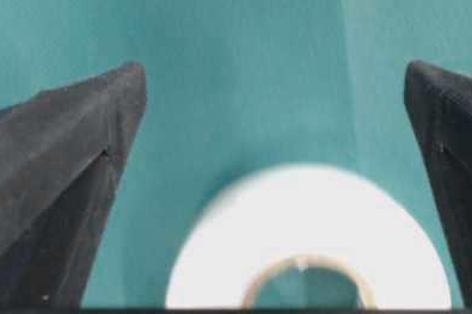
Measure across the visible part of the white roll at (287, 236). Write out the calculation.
Real size ≈ 6.2 cm
Opposite edges: (190, 236), (427, 237)
Size in pixels = √((427 - 190)² + (237 - 236)²) = 237 px
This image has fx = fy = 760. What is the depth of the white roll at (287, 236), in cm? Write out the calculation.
Depth = focal length · real size / size in pixels = 760 · 6.2 / 237 = 19.9 cm
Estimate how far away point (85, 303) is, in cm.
21.7
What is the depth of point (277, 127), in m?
0.216
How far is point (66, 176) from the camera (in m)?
0.121
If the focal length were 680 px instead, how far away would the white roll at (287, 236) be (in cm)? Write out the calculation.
Depth = focal length · real size / size in pixels = 680 · 6.2 / 237 = 17.8 cm
